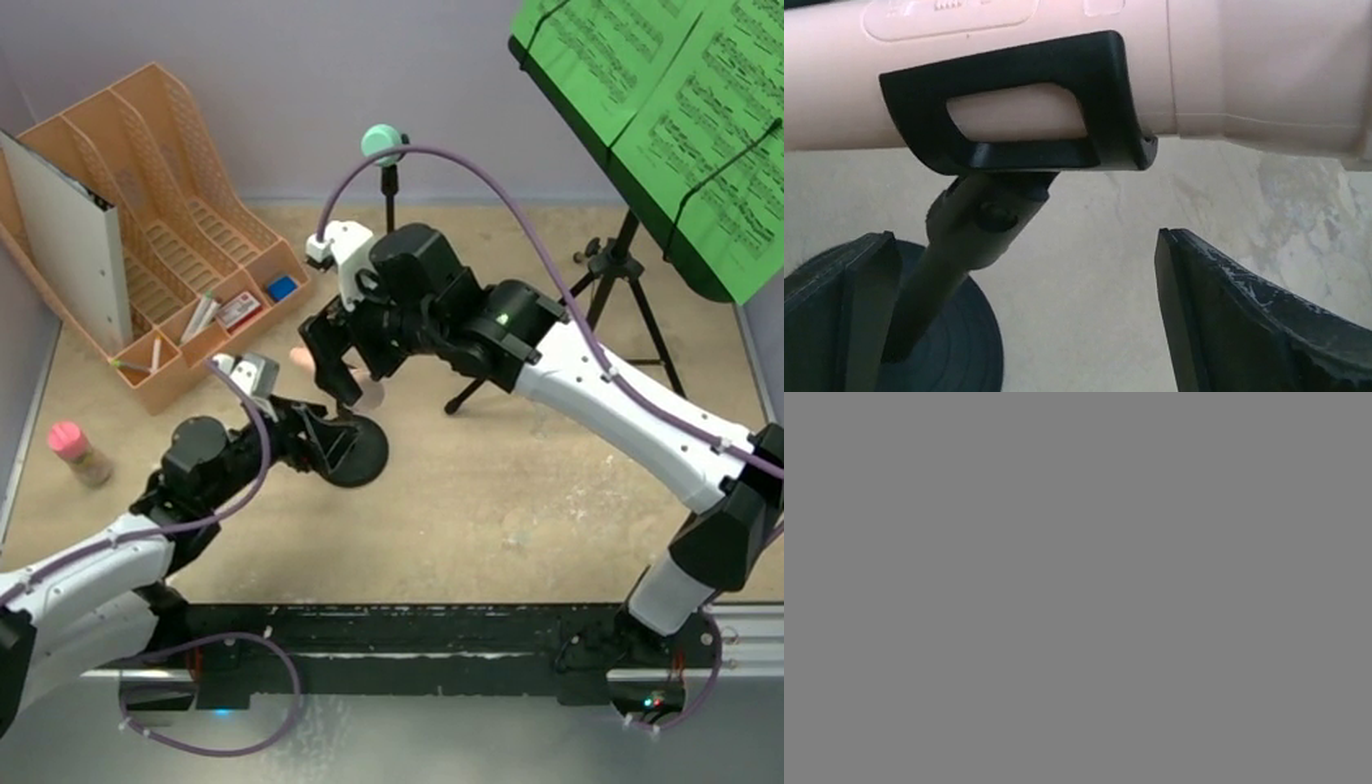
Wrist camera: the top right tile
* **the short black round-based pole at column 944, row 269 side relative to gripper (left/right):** Left
